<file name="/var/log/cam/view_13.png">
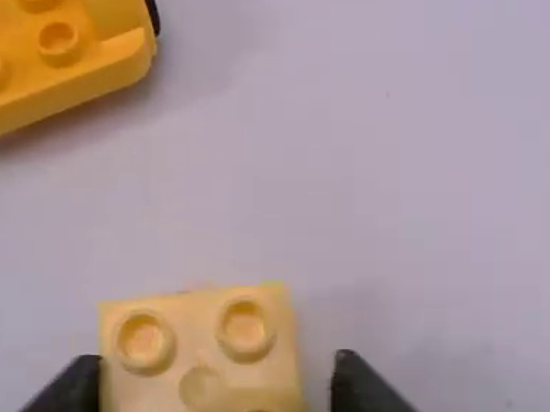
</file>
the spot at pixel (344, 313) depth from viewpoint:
0.114 meters
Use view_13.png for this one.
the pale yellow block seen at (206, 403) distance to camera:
0.088 meters
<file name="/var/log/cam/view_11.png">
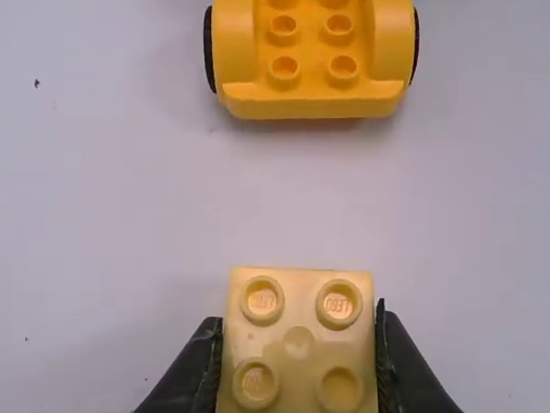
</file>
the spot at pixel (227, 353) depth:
0.089 meters
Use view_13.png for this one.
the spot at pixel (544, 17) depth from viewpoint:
0.146 meters
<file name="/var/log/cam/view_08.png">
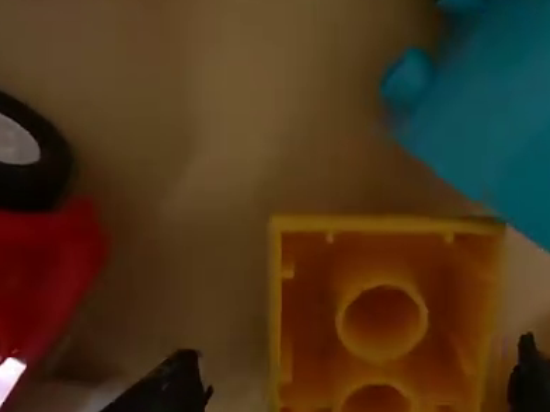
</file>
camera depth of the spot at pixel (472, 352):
0.080 meters
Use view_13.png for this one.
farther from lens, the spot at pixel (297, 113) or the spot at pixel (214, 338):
the spot at pixel (297, 113)
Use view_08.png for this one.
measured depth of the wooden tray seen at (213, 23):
0.088 meters
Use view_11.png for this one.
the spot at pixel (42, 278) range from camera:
0.117 meters
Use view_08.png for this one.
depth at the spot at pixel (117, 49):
0.090 meters
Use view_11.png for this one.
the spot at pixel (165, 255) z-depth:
0.119 meters
